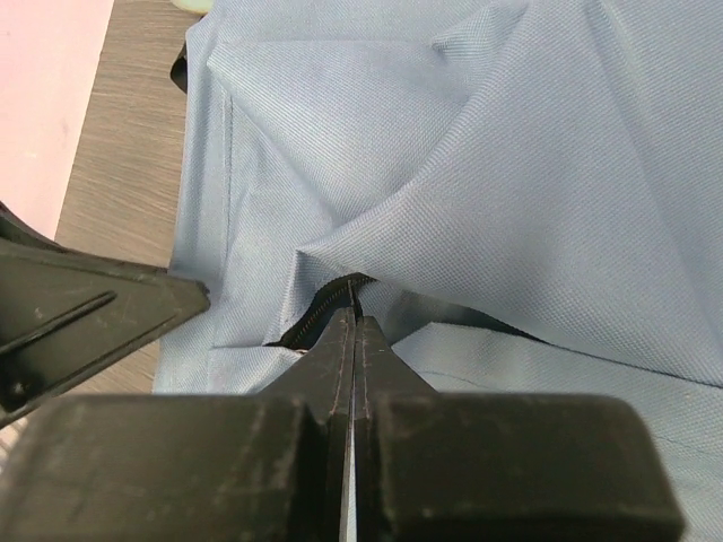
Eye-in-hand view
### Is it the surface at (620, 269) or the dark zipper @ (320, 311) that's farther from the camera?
the dark zipper @ (320, 311)

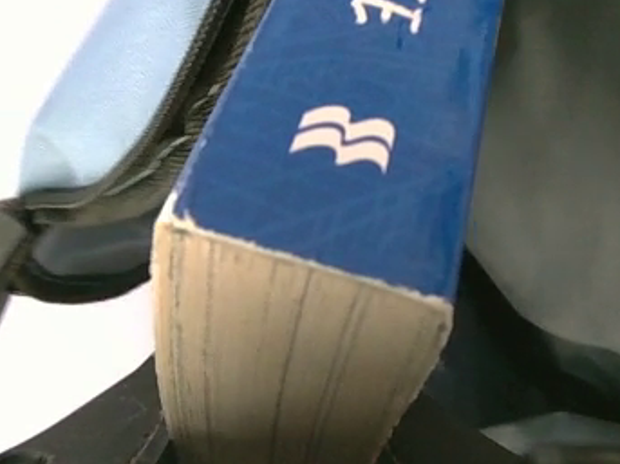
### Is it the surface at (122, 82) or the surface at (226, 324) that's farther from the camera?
the surface at (122, 82)

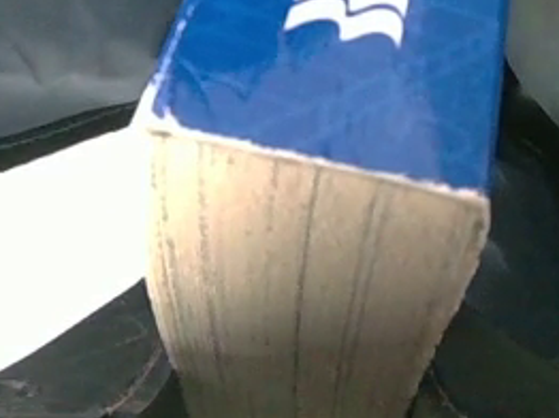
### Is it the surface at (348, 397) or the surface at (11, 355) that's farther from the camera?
the surface at (11, 355)

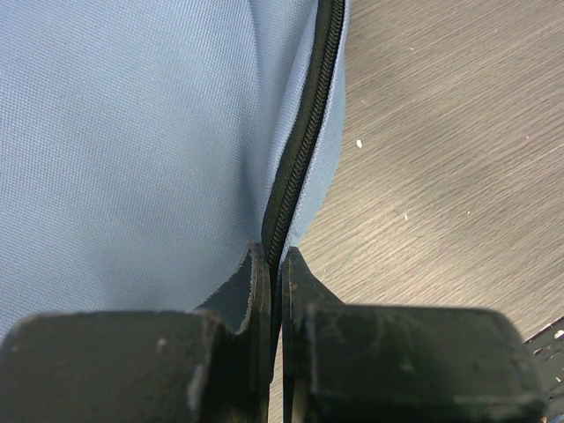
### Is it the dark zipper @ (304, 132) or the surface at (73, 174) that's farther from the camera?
the surface at (73, 174)

